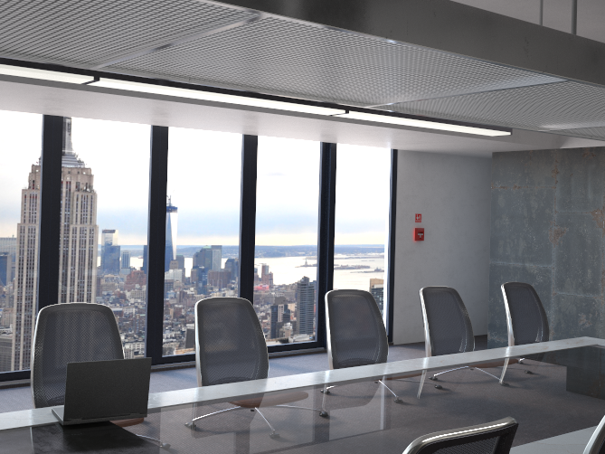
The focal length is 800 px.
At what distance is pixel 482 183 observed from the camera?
11539 mm

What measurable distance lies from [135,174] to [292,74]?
4943mm

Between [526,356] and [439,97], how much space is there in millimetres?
2270

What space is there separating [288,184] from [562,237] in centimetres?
331

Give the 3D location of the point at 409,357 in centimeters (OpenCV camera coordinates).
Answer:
(127, 156, 960)

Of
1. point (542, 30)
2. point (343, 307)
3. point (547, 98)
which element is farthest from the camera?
point (343, 307)

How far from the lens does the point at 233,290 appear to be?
9064 millimetres

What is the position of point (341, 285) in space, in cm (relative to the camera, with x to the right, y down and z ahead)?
(48, 72, 998)

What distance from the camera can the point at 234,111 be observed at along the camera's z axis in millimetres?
6846

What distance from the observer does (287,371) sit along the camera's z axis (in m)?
8.59

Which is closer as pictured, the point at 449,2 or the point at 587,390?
the point at 449,2

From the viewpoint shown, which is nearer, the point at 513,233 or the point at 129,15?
the point at 129,15

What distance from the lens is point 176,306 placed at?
862cm

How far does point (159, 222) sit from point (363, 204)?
2.86 m

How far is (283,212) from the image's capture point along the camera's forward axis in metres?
9.46

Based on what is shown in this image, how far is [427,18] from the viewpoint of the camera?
2.87 meters

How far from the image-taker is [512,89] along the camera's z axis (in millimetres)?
3890

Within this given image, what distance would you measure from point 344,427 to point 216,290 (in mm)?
5484

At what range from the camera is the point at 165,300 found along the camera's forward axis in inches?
336

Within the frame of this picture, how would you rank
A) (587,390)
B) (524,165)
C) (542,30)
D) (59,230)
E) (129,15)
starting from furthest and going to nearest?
(524,165), (59,230), (587,390), (542,30), (129,15)

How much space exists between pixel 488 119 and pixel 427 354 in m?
1.75

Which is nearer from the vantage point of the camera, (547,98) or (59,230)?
(547,98)

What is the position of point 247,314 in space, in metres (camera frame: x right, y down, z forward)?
(-0.33, 0.53, 4.87)
